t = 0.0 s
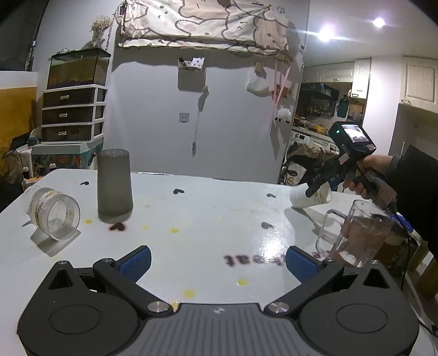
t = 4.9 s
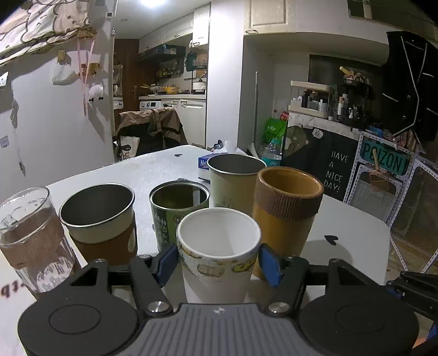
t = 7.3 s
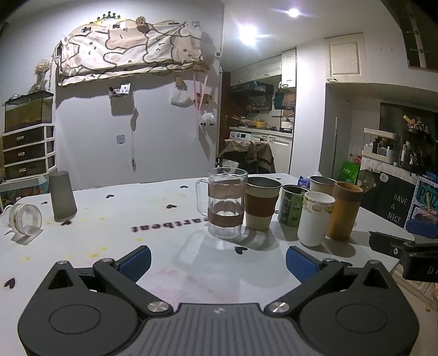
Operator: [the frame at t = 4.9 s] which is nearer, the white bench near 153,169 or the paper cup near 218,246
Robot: the paper cup
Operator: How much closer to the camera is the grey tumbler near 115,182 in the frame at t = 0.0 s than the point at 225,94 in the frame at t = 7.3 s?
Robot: 303 cm
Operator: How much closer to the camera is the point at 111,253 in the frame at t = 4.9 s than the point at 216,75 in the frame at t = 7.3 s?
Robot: 105 cm
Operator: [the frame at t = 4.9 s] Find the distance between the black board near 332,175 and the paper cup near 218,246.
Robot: around 143 cm
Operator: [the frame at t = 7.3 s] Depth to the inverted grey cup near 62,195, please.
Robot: around 42 cm
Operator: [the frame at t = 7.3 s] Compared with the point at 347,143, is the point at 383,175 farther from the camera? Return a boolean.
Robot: false
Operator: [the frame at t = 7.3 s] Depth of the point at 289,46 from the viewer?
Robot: around 176 cm
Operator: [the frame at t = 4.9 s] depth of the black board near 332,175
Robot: around 132 cm
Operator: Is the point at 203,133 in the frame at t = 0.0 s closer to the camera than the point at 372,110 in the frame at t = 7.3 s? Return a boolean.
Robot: true
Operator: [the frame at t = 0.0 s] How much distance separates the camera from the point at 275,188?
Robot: around 63 cm
